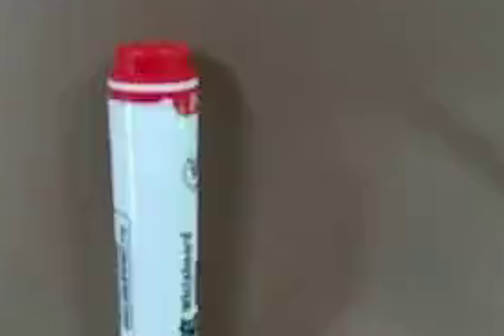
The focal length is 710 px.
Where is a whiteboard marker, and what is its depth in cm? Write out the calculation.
Position in the image: (154, 79)
Opposite edges: (116, 253), (197, 253)
Apparent size = 197 − 116 = 81 px
Actual size ≈ 1.3 cm
Distance = focal length × actual size / apparent size = 710 × 1.3 / 81 = 11.4 cm
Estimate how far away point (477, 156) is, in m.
0.13
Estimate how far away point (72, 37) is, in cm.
12.3
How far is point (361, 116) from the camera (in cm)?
12.7
